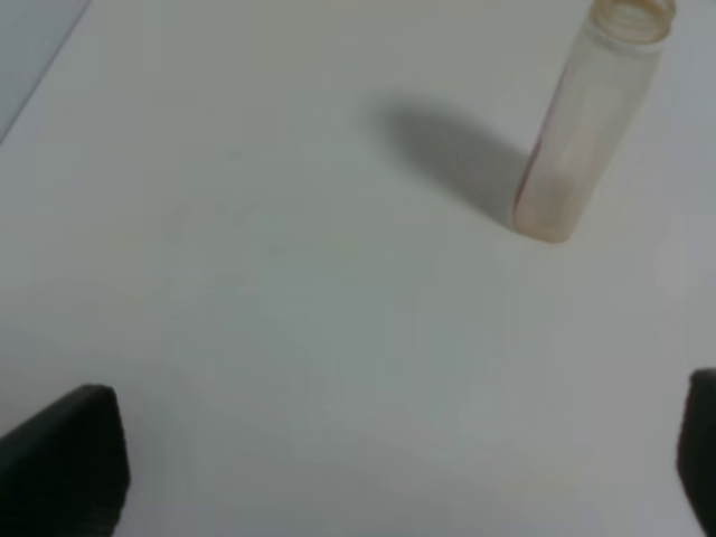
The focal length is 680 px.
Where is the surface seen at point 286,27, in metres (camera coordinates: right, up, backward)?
(-0.061, 0.195, -0.543)

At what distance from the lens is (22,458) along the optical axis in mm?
95

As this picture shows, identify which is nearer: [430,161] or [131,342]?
[131,342]

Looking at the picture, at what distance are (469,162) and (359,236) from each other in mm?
101

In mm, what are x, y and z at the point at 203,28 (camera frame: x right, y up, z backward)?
(-126, 191, -534)

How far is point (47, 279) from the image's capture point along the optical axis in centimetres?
40.3

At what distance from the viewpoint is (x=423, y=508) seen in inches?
13.52

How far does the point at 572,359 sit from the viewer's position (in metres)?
0.398

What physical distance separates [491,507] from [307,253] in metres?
0.184

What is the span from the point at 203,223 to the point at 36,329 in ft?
0.376

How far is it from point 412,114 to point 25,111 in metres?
0.272

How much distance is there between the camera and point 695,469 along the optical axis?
0.118 metres

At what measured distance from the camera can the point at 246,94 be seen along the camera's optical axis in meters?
0.497

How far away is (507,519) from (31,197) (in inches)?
13.57

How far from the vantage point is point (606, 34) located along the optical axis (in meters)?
0.318

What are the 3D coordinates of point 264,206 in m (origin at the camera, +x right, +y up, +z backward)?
(-0.065, 0.043, -0.445)

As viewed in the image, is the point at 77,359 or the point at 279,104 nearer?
the point at 77,359

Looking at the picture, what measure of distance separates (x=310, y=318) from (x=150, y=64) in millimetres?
246

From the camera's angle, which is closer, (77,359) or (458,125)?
(77,359)

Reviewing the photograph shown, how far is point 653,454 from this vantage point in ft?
1.210

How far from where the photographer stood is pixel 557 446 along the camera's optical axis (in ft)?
1.208
